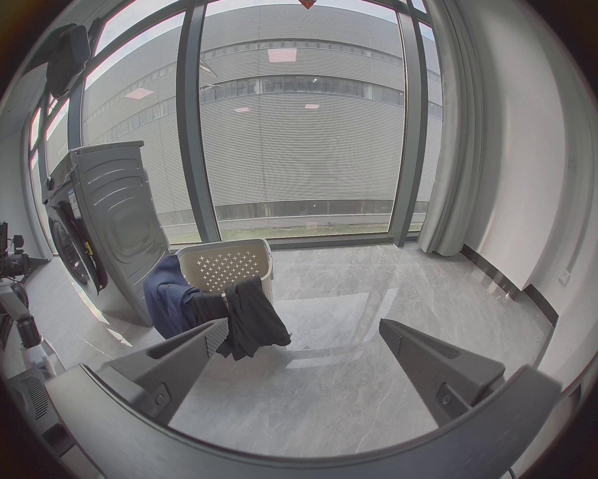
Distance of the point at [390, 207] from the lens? 1.211 meters
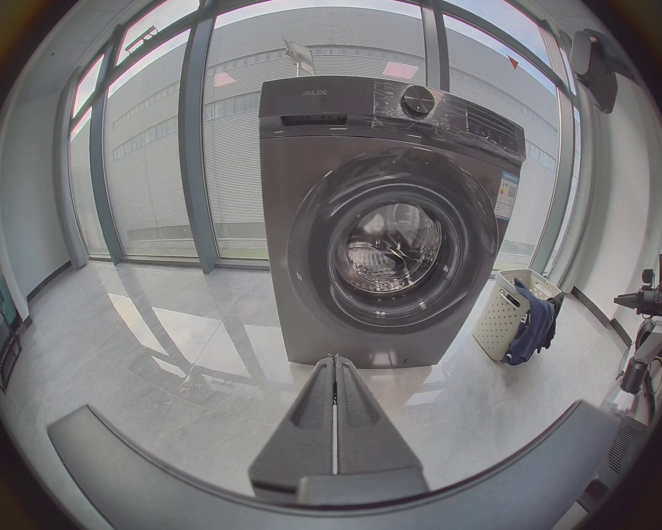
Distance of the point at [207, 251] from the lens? 1.139 meters
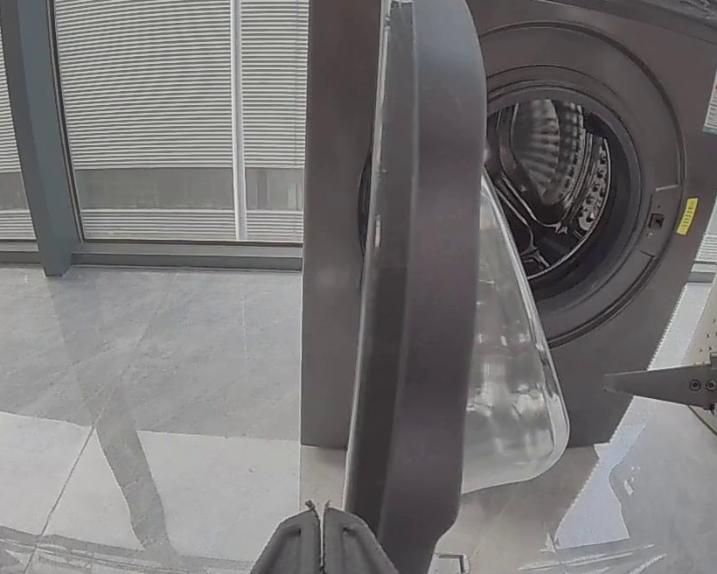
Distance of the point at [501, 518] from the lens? 0.679 meters
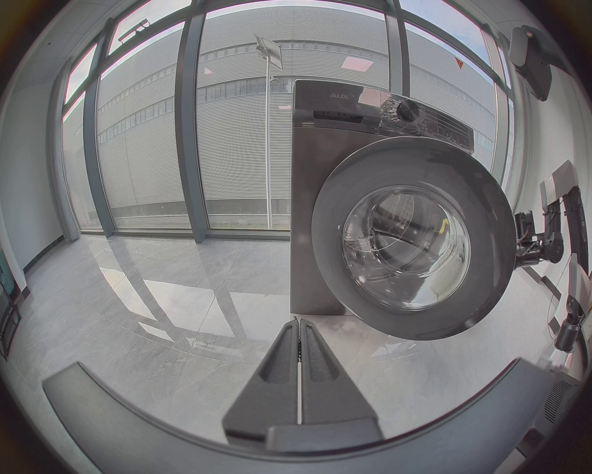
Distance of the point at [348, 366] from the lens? 0.473 meters
